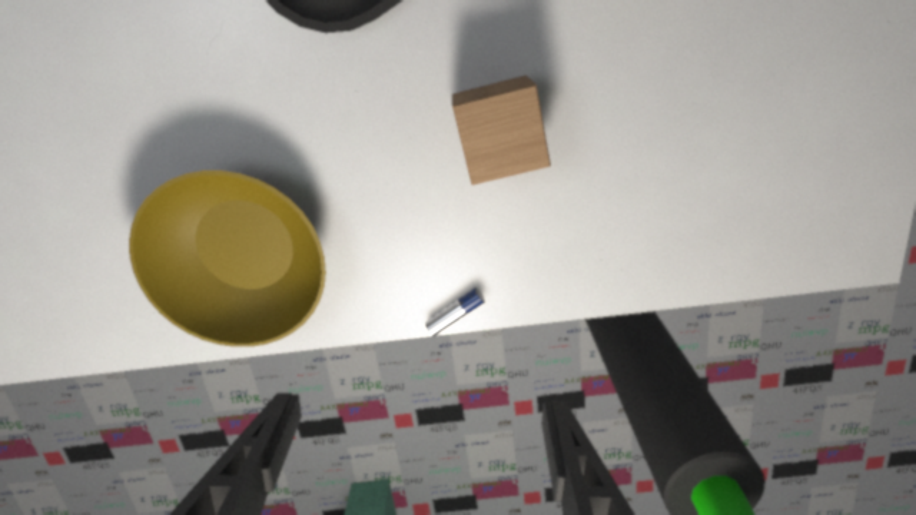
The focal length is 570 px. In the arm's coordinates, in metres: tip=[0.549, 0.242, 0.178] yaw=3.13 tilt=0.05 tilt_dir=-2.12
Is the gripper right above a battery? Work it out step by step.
Battery: at (454, 312)
Going straight down, the gripper lands at: (437, 179)
Gap right in the image ≈ 0.015 m
Gap up in the image ≈ -0.102 m
Image right, in the arm's axes = (cos(yaw), sin(yaw)) = (cos(3.13), sin(3.13)) = (-1.000, 0.012)
Image up, in the arm's axes = (-sin(yaw), cos(yaw)) = (-0.012, -1.000)
Move = gap right × image right + gap up × image up = 0.015 × (-1.000, 0.012) + (-0.102) × (-0.012, -1.000) = (-0.014, 0.102) m
Target = tip + move = (0.549, 0.242) + (-0.014, 0.102) = (0.535, 0.344) m
Distance to move = √((-0.014)² + 0.102²) = 0.103 m
Lined up (within 0.02 m)? 0.103 ≥ 0.02, so no
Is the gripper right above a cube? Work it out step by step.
Cube: at (501, 129)
Going straight down, the gripper lands at: (437, 179)
Gap right in the image ≈ 0.039 m
Gap up in the image ≈ 0.046 m
Image right, in the arm's axes = (cos(yaw), sin(yaw)) = (cos(3.13), sin(3.13)) = (-1.000, 0.012)
Image up, in the arm's axes = (-sin(yaw), cos(yaw)) = (-0.012, -1.000)
Move = gap right × image right + gap up × image up = 0.039 × (-1.000, 0.012) + 0.046 × (-0.012, -1.000) = (-0.040, -0.046) m
Target = tip + move = (0.549, 0.242) + (-0.040, -0.046) = (0.509, 0.196) m
Distance to move = √((-0.040)² + (-0.046)²) = 0.061 m
Lined up (within 0.02 m)? 0.061 ≥ 0.02, so no
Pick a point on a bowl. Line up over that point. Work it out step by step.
Bowl: at (226, 258)
Going straight down, the gripper lands at: (437, 179)
Gap right in the image ≈ -0.156 m
Gap up in the image ≈ -0.065 m
Image right, in the arm's axes = (cos(yaw), sin(yaw)) = (cos(3.13), sin(3.13)) = (-1.000, 0.012)
Image up, in the arm's axes = (-sin(yaw), cos(yaw)) = (-0.012, -1.000)
Move = gap right × image right + gap up × image up = -0.156 × (-1.000, 0.012) + (-0.065) × (-0.012, -1.000) = (0.157, 0.063) m
Target = tip + move = (0.549, 0.242) + (0.157, 0.063) = (0.706, 0.305) m
Distance to move = √(0.157² + 0.063²) = 0.169 m
Lined up already (within 0.02 m)? 0.169 ≥ 0.02, so no
